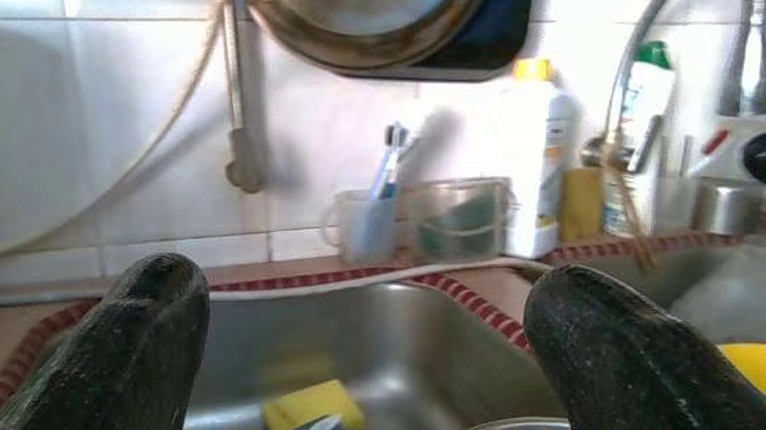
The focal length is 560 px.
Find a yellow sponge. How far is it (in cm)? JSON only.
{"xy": [323, 399], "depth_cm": 60.8}
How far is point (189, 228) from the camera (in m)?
0.638
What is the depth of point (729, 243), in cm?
73.6
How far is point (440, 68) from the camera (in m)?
0.637
